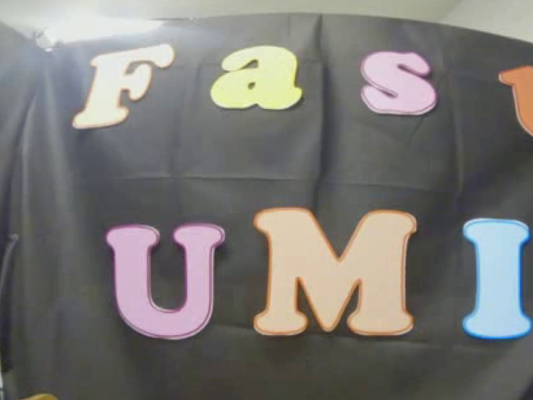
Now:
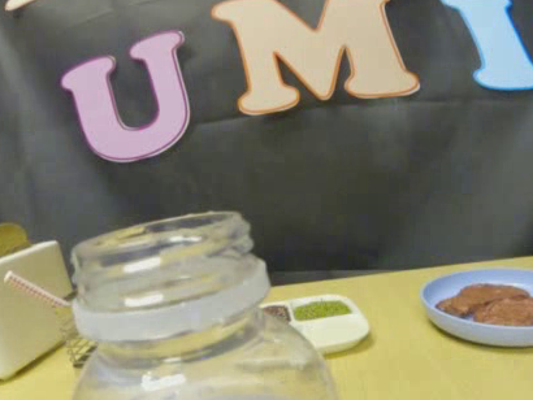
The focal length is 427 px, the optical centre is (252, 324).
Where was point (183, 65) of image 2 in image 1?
[217, 264]
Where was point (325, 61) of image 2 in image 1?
[338, 293]
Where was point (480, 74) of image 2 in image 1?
[469, 320]
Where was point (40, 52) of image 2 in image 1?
[94, 190]
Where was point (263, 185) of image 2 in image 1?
[257, 387]
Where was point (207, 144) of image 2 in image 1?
[219, 343]
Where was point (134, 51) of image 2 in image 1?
[177, 234]
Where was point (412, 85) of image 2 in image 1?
[406, 325]
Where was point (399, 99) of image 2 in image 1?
[390, 338]
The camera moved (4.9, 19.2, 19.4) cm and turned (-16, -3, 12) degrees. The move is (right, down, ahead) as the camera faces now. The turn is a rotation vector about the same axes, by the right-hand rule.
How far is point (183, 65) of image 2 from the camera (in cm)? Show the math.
Match in image 1: (217, 264)
Lens distortion: too large to triangulate
Depth by eye ≈ 69.3 cm
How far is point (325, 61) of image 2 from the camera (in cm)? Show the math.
Match in image 1: (338, 293)
Lens distortion: too large to triangulate
Depth by eye ≈ 63.1 cm
